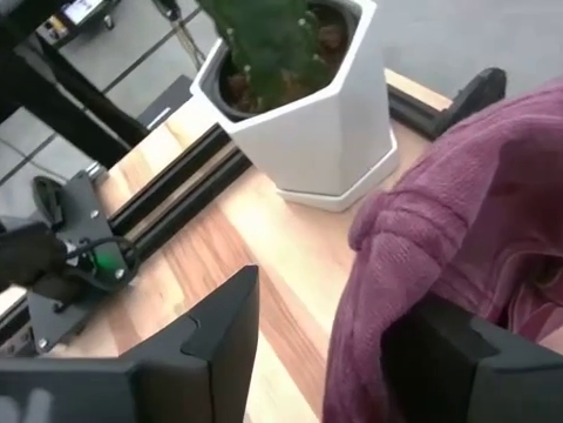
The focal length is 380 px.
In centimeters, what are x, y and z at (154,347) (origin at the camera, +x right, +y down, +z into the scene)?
(-2.1, 2.2, 6.1)

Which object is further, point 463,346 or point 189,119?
point 189,119

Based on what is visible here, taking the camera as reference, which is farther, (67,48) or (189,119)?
(67,48)

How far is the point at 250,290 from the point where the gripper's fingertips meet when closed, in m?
0.028

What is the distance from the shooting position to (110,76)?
8.128 ft

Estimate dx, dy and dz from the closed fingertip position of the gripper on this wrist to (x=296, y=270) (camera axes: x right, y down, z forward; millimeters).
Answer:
(3, 33, 228)

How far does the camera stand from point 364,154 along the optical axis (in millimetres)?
301

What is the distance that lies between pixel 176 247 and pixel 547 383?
1.279 ft

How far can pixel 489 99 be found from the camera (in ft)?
1.041

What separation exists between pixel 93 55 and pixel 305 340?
303.2 cm

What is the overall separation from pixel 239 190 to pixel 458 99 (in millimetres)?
224

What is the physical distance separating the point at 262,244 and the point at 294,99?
0.481 feet

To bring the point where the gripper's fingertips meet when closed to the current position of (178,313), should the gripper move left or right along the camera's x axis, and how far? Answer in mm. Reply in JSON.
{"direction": "left", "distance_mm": 109}

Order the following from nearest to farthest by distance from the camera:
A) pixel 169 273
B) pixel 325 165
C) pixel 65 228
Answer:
pixel 325 165 → pixel 169 273 → pixel 65 228

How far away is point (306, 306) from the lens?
0.318m

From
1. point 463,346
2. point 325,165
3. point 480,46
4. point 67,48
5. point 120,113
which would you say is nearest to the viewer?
point 463,346

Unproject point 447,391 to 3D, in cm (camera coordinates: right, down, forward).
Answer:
(2.9, 3.2, 6.6)

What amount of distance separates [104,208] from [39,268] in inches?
5.60

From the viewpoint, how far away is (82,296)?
39.8 centimetres

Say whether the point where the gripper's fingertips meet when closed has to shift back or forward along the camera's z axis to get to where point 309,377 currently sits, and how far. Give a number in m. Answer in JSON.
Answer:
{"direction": "forward", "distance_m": 0.181}

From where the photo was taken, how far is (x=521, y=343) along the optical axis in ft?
0.207

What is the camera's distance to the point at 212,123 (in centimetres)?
47.3

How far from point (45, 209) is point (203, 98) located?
313 millimetres

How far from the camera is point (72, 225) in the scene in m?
0.461

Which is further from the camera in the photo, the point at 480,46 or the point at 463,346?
the point at 480,46

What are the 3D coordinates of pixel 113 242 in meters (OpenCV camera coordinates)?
(-0.184, 0.034, 0.413)

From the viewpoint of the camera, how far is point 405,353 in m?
0.082
